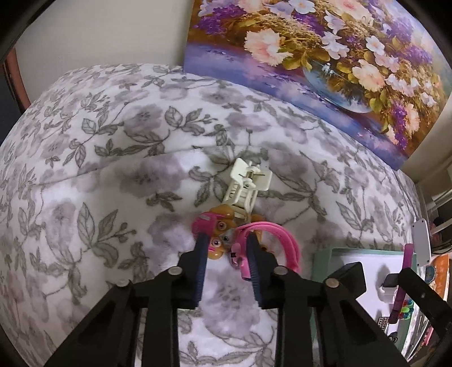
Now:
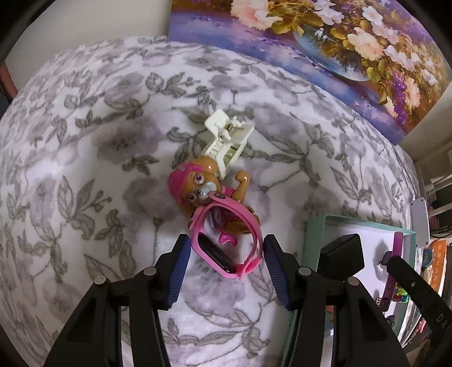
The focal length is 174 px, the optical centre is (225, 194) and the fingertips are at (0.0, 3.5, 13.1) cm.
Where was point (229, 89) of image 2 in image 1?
[245, 129]
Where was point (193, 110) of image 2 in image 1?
[214, 151]
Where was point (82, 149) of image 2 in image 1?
[104, 179]
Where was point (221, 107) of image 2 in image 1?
[239, 149]
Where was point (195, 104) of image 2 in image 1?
[214, 143]
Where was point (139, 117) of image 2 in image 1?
[162, 154]
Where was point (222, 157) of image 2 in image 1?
[248, 203]
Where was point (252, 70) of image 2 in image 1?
[264, 107]
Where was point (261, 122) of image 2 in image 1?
[274, 163]
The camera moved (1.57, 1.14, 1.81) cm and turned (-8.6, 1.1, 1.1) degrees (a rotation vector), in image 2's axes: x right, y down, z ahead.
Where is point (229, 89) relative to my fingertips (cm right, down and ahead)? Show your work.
In image 1: (245, 129)
Lens distortion: large, but it has little effect on this depth
With the camera's turn undone = (245, 129) rotated by (8.6, -1.1, -1.1) degrees = (241, 97)
Disparity in x = 241 - 229 = 12 px
Pixels from centre = 241 - 225 = 16 px
Depth = (focal length * move right - pixels from centre * move ahead) / disparity = (174 * 1.57 - 16 * 1.81) / 12 = (273.18 - 28.96) / 12 = 244.22 / 12 = 20.4 cm
Right of the camera: about 0.6 cm
Down from the camera: about -14.1 cm
Offset = (right, down, depth) - fingertips = (0.6, -14.1, 20.4) - (0.0, 3.5, 13.1) = (0.6, -17.6, 7.3) cm
Between the fingers? no
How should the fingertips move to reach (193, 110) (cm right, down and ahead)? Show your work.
In image 1: (214, 151)
Lens distortion: too large to triangulate
Estimated depth: about 16.5 cm
Right of the camera: about -3.3 cm
Down from the camera: about -8.8 cm
Offset = (right, down, depth) - fingertips = (-3.3, -8.8, 16.5) - (0.0, 3.5, 13.1) = (-3.3, -12.3, 3.4) cm
Between the fingers? no
